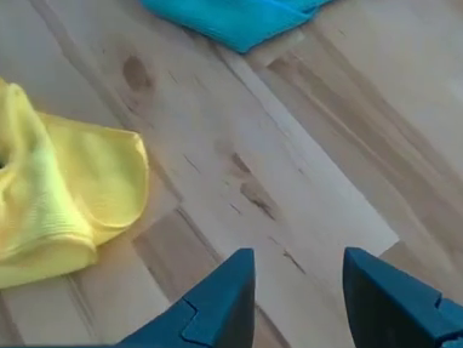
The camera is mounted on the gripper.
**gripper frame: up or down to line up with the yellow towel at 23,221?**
Down.

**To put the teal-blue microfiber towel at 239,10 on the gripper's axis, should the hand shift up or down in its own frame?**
Up.

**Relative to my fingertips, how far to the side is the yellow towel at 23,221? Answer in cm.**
15.2 cm left.

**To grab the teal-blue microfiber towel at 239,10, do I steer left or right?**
Left.

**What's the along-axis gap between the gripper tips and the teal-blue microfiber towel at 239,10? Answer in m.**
0.199 m.

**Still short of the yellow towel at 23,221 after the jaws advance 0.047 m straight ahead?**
Yes.

